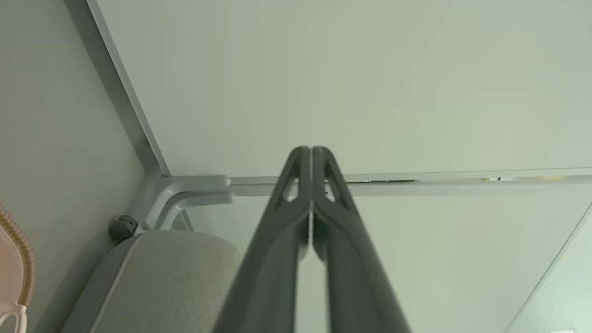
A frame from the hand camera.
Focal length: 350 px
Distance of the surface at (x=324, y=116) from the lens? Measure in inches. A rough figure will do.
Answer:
31
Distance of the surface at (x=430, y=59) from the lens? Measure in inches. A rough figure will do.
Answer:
26
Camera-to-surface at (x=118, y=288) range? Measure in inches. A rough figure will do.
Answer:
25
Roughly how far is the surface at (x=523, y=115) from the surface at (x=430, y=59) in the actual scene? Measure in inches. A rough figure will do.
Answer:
10
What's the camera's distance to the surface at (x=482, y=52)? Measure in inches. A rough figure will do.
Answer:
26
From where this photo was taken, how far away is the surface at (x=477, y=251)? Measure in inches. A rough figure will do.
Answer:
43
